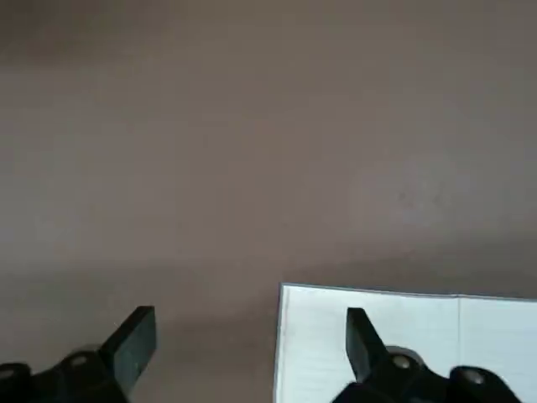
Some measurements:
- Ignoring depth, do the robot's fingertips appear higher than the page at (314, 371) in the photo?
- Yes.
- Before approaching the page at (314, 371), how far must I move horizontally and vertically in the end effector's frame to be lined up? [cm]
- Go 4.2 cm right and 9.5 cm down.
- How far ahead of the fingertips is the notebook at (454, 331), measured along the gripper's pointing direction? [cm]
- Close to 10.0 cm.
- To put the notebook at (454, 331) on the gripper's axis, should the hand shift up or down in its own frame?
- You'd move down.
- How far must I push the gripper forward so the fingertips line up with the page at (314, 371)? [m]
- Looks like 0.094 m.
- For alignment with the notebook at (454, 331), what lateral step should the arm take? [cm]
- For the notebook at (454, 331): 15.5 cm right.
